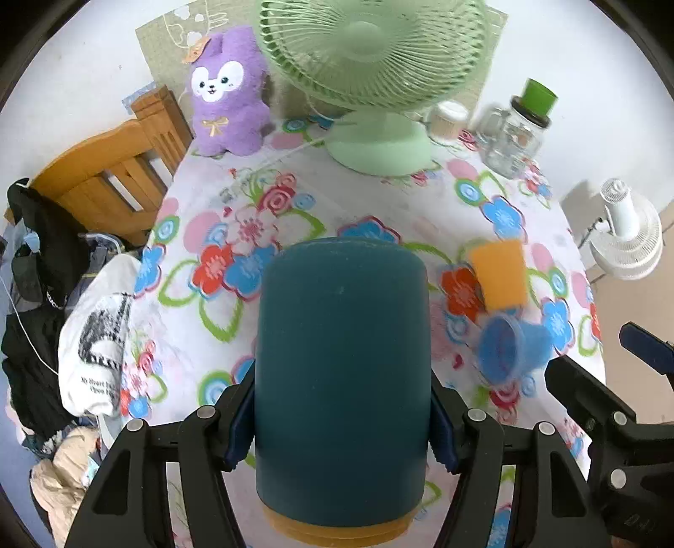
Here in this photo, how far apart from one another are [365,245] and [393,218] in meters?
0.257

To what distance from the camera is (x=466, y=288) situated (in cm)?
28.6

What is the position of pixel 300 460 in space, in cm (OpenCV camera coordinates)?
(-1.3, 5.3, 7.0)

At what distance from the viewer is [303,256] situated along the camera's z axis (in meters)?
0.085

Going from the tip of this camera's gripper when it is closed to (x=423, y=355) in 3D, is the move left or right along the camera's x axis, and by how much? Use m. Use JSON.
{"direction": "right", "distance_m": 0.030}

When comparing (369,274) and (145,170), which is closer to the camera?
(369,274)

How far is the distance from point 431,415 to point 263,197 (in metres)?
0.337

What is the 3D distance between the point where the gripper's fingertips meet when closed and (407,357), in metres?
0.057

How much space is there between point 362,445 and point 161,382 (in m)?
0.288

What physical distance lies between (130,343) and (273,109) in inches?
18.04

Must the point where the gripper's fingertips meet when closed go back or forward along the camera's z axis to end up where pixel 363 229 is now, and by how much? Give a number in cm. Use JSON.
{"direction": "forward", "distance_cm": 18.2}

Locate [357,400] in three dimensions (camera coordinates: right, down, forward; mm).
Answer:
(6, 32, 73)

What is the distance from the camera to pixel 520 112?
243 millimetres

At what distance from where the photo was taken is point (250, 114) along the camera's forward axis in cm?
30.7

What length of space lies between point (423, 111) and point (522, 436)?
1.686ft

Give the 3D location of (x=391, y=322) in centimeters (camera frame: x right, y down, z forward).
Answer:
(1.6, 0.9, 8.0)

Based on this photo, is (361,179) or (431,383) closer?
(431,383)

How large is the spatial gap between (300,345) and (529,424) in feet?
1.052

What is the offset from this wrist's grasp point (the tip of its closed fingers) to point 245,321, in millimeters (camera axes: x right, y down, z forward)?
(-104, -5, 143)

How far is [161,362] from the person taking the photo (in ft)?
0.829

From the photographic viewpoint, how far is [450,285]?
28.8cm

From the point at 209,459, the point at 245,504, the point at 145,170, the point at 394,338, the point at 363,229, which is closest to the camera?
the point at 209,459

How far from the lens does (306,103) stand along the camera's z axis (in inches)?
14.92

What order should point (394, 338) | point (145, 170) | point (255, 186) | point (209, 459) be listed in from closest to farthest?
1. point (209, 459)
2. point (394, 338)
3. point (255, 186)
4. point (145, 170)

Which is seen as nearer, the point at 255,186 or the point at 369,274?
the point at 369,274

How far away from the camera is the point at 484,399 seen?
0.789ft

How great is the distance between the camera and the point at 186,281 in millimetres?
290
